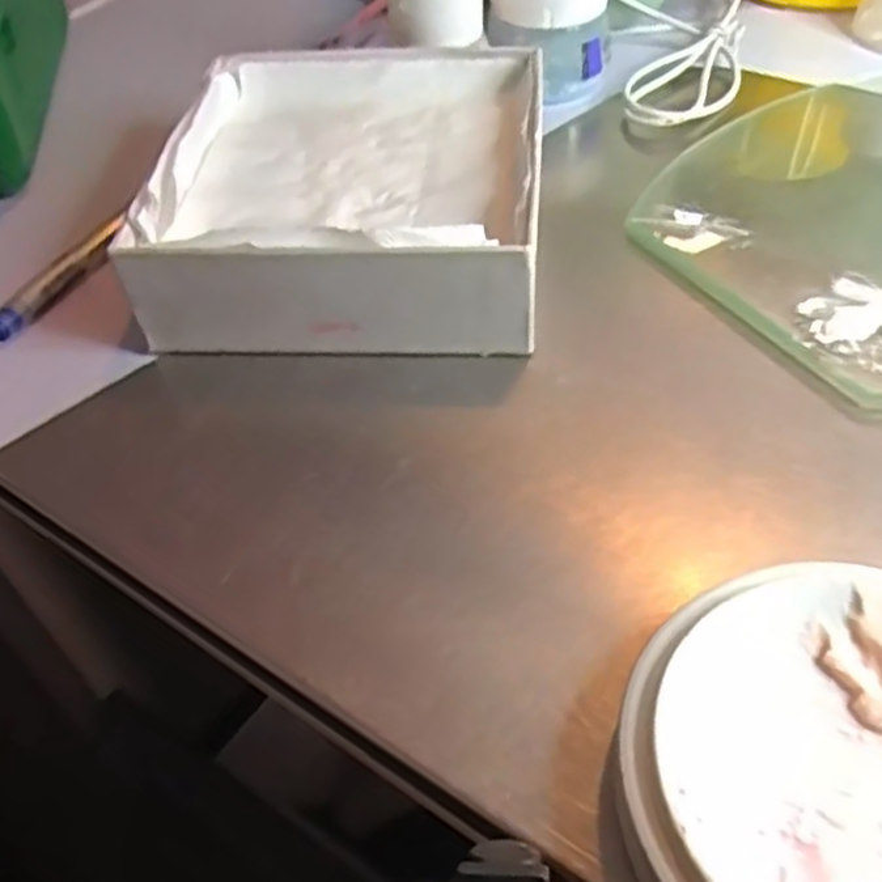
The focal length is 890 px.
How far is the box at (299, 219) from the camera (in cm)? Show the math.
Opposite edges: (110, 246), (538, 244)
Actual size ~ 14.7 cm
Apparent size = sqrt((538 - 110)**2 + (246 - 244)**2) = 428 px
Distance = focal length * actual size / apparent size = 890 * 14.7 / 428 = 30.6 cm
